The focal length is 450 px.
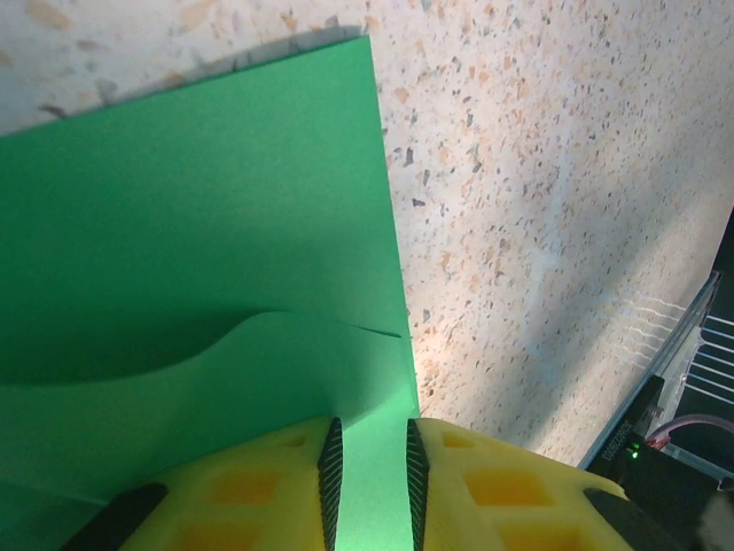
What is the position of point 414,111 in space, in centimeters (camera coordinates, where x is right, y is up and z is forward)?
(0.9, 3.0, 8.2)

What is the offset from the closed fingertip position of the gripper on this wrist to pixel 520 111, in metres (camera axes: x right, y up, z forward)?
(0.036, 0.074, 0.015)

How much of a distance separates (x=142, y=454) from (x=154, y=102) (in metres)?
0.047

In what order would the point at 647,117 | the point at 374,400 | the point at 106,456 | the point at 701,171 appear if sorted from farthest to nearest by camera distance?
the point at 701,171, the point at 647,117, the point at 374,400, the point at 106,456

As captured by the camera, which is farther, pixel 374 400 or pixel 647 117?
pixel 647 117

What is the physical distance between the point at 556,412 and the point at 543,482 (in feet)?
0.554

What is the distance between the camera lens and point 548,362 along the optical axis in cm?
18.1

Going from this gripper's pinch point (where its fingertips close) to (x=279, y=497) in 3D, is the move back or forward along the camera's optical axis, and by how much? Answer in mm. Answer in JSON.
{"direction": "back", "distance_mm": 34}

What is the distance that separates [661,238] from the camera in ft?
0.844

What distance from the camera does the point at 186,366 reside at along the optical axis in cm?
6.3

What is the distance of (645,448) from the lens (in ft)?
1.078

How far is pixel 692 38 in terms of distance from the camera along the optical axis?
18.4 centimetres

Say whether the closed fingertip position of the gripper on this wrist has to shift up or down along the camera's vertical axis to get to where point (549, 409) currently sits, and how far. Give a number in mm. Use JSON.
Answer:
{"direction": "down", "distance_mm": 27}

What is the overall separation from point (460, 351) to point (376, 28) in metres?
0.085

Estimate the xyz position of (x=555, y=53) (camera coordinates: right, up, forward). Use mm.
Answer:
(47, 56, 111)

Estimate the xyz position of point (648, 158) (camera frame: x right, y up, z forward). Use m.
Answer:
(0.122, 0.050, 0.192)

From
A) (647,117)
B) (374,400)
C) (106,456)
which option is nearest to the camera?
(106,456)

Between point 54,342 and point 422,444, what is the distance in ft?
0.183

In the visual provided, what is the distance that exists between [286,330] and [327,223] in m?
0.019

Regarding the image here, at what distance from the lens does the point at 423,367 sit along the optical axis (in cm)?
11.3

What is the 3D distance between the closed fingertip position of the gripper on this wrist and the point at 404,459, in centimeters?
2.7

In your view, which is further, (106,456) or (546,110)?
(546,110)

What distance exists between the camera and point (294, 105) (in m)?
0.063

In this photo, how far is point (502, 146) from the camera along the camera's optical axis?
0.107 metres

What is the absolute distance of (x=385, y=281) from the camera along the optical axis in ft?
0.294

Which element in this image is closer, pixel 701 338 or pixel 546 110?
pixel 546 110

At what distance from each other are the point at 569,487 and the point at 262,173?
2.42 inches
